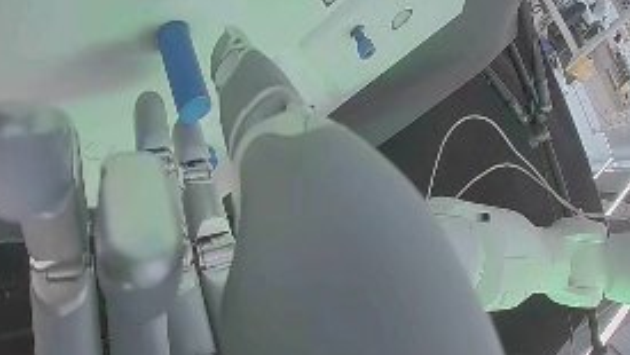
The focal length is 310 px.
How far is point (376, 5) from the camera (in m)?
0.214
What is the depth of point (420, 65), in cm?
38.5
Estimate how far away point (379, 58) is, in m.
0.296
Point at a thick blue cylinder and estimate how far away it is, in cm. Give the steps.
Pixel: (182, 69)
Edge pixels: (168, 23), (197, 119)
Size in the image = √((197 - 168)² + (119 - 23)²) = 100 px
True size ≈ 4.1 cm
Depth = focal length · true size / size in the image = 310 · 4.1 / 100 = 12.7 cm
